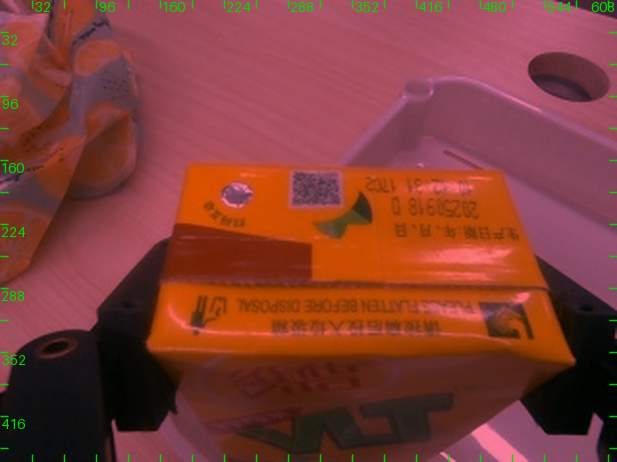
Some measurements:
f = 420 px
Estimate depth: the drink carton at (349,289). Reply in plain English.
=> Close to 2.7 in.
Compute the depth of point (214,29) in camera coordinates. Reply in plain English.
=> It's 11.8 in away.
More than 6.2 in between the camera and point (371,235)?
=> No
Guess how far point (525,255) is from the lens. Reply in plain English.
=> The depth is 2.9 in.
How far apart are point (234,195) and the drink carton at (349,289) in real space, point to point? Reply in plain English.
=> 1.1 in
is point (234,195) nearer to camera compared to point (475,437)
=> Yes
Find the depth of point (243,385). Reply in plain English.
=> 2.8 in, roughly.
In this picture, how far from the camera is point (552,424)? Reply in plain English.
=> Estimated at 3.1 in.
